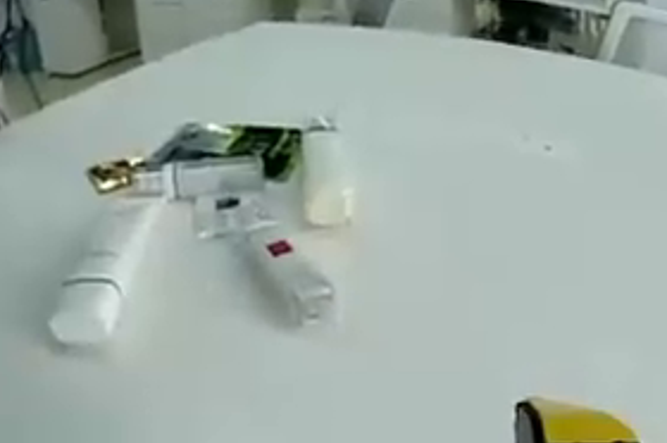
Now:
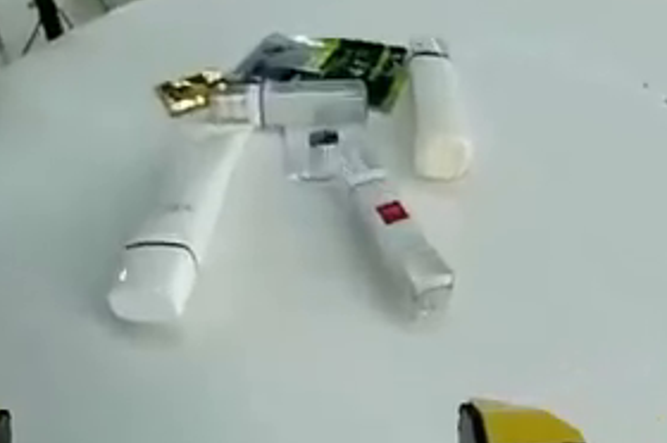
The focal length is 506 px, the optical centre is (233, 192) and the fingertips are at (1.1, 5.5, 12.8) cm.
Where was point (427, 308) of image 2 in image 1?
[313, 316]
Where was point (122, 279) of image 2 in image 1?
[60, 309]
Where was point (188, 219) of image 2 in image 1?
[114, 263]
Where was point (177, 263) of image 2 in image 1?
[106, 295]
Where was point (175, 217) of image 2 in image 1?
[103, 261]
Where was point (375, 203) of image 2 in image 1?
[266, 243]
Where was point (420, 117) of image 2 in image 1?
[309, 177]
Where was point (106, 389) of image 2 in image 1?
[47, 396]
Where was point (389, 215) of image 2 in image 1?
[277, 250]
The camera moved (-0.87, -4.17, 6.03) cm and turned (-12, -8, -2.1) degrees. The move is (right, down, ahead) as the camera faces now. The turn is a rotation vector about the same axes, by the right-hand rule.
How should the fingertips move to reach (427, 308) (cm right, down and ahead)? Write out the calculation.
Same point in image 1: (313, 316)
Lens distortion: large, but it has little effect on this depth
With the camera's turn undone = (313, 316) rotated by (12, 8, 2.1) degrees = (382, 214)
Parallax in y = 214 - 308 = -94 px
Pixels from centre = 214 - 192 = 22 px
Depth = (focal length * move down - pixels from centre * move ahead) / parallax = (506 * (-4.17) - 22 * 6.03) / (-94) = (-2110.02 - 132.66) / (-94) = -2242.68 / (-94) = 23.9 cm
Right of the camera ~ 9.9 cm
Down from the camera ~ 5.9 cm
Offset = (right, down, depth) - fingertips = (9.9, 5.9, 23.9) - (1.1, 5.5, 12.8) = (8.8, 0.4, 11.1) cm
Between the fingers? no
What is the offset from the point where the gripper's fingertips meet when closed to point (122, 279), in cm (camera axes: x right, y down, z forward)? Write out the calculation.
Same point in image 1: (60, 309)
Lens distortion: small
With the camera's turn undone = (60, 309) rotated by (12, 8, 2.1) degrees = (137, 194)
Parallax in y = 194 - 279 = -85 px
Pixels from centre = 194 - 192 = 2 px
Depth = (focal length * move down - pixels from centre * move ahead) / parallax = (506 * (-4.17) - 2 * 6.03) / (-85) = (-2110.02 - 12.06) / (-85) = -2122.08 / (-85) = 25.0 cm
Right of the camera ~ -5.6 cm
Down from the camera ~ 4.4 cm
Offset = (right, down, depth) - fingertips = (-5.6, 4.4, 25.0) - (1.1, 5.5, 12.8) = (-6.7, -1.1, 12.2) cm
Between the fingers? no
